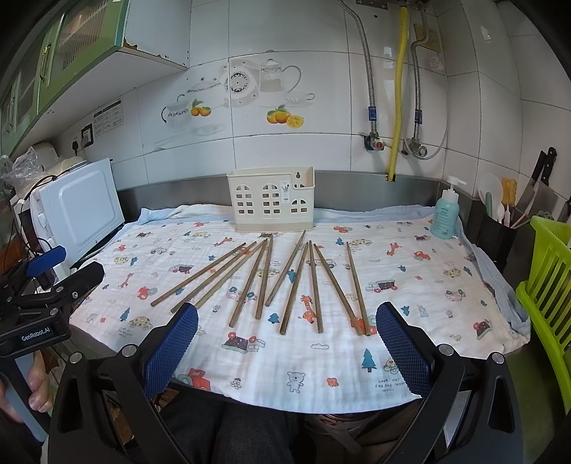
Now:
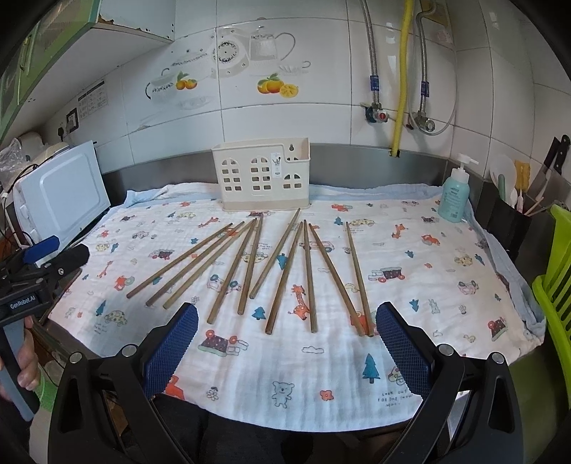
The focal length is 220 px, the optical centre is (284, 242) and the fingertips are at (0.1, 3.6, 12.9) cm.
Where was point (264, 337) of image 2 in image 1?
[279, 336]
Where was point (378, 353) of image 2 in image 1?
[374, 348]
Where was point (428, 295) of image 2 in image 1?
[417, 302]
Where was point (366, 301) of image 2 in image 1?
[364, 307]
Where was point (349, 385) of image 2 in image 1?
[350, 374]
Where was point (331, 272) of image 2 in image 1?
[333, 285]
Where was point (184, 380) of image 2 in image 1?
[210, 373]
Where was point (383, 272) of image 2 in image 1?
[378, 284]
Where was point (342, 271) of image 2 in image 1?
[342, 283]
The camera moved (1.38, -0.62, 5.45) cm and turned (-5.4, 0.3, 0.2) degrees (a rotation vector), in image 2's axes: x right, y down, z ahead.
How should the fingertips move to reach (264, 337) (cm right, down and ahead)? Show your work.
In image 1: (279, 336)
Lens distortion: too large to triangulate
Depth by eye ≈ 22.5 cm
Right of the camera ≈ -2.2 cm
Down from the camera ≈ 10.3 cm
Offset = (right, down, depth) − fingertips = (-2.2, 10.3, 22.5) − (0.1, 3.6, 12.9) = (-2.3, 6.7, 9.6) cm
Would the fingertips close on that exact spot? no
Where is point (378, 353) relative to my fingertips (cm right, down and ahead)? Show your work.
In image 1: (374, 348)
Lens distortion: significant, but it mostly cancels in the depth
Without the rotation = (374, 348) rotated by (5.4, -0.3, -0.2) degrees = (369, 323)
Parallax in y = 323 − 353 = -30 px
Pixels from centre = 323 − 242 = 81 px
Depth = (focal length × move down − pixels from centre × move ahead) / parallax = (220 × (-0.62) − 81 × 5.45) / (-30) = (-136.4 − 441.45) / (-30) = -577.85 / (-30) = 19.3 cm
Right of the camera ≈ 9.8 cm
Down from the camera ≈ 11.5 cm
Offset = (right, down, depth) − fingertips = (9.8, 11.5, 19.3) − (0.1, 3.6, 12.9) = (9.7, 7.9, 6.4) cm
Would the fingertips close on that exact spot? no
